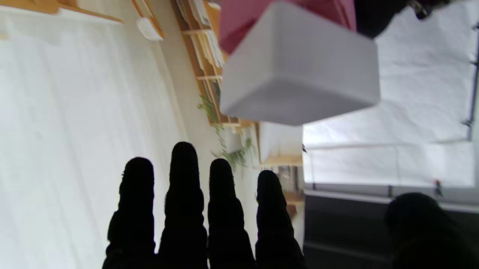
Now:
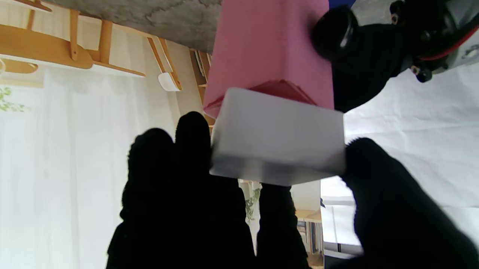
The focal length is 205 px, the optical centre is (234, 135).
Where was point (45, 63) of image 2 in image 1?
[4, 8]
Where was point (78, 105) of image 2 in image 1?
[54, 60]
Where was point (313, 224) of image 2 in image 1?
[295, 168]
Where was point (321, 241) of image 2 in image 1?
[302, 181]
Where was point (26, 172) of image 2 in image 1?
[16, 136]
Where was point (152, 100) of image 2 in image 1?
[135, 51]
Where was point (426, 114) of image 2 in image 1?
[402, 59]
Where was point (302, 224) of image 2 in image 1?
[287, 168]
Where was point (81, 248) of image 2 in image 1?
[93, 203]
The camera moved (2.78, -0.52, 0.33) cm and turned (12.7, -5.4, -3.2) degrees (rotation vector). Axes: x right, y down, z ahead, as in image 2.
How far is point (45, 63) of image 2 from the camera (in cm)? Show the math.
Same point in image 1: (4, 8)
Lens distortion: too large to triangulate
Depth ≈ 31.7 cm
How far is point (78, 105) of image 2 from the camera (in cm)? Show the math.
Same point in image 1: (54, 60)
Lens distortion: small
Corrected for the turn = (54, 60) rotated by (-12.7, 5.4, 3.2) degrees = (97, 104)
Parallax in x = 97 - 78 = 19 px
Pixels from centre = 97 - 234 = -137 px
Depth = (focal length · move right - pixels from centre · move ahead) / parallax = (205 · 2.78 - (-137) · 0.33) / 19 = (569.9 - (-45.21)) / 19 = 615.11 / 19 = 32.4 cm
